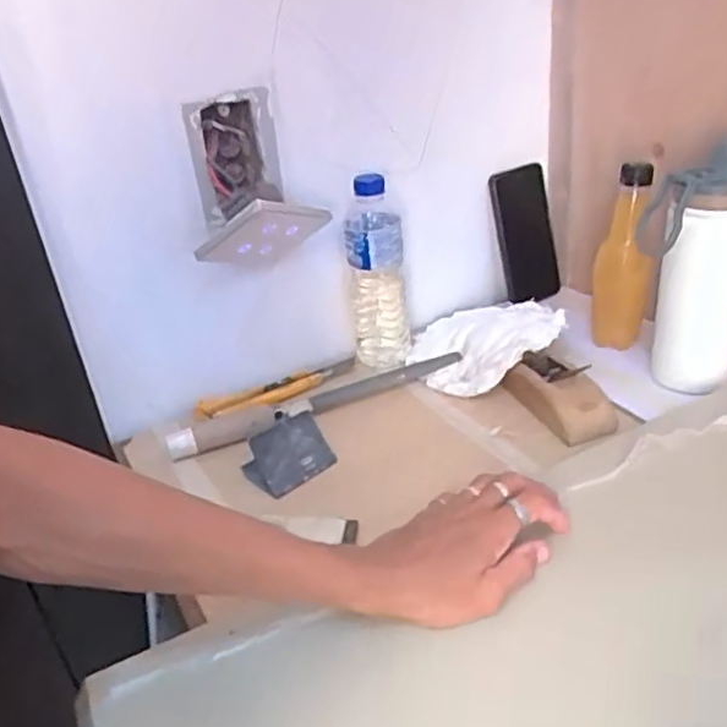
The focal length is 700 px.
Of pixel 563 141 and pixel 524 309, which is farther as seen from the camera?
pixel 563 141

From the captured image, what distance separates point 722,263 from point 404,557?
0.429 m

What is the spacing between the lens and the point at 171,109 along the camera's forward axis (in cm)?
61.2

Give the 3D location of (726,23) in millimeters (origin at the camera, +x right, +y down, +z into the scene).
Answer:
(406, -380, 788)

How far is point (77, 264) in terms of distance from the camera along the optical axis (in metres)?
0.668

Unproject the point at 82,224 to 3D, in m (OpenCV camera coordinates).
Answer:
(-0.262, -0.130, 0.644)

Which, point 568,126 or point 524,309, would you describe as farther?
point 568,126

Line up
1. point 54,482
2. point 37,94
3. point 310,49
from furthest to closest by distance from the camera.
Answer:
point 310,49 → point 37,94 → point 54,482

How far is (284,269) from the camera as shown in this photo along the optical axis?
776mm

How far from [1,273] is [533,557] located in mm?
475

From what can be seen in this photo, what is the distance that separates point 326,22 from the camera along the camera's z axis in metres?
0.640

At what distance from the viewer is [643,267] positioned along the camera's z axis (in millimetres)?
678

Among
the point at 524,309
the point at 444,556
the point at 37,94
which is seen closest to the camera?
the point at 444,556

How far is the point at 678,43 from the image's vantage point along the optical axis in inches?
32.61

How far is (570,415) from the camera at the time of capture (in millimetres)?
640

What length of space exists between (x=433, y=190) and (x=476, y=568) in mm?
529

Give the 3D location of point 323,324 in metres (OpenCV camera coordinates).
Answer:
(-0.045, -0.044, 0.796)

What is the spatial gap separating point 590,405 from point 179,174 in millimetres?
438

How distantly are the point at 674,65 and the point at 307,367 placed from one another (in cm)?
57.8

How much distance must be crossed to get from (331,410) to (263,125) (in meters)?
0.297

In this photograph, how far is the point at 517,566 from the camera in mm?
468

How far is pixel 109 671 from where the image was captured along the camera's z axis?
1.470ft

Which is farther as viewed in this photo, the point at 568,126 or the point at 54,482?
the point at 568,126
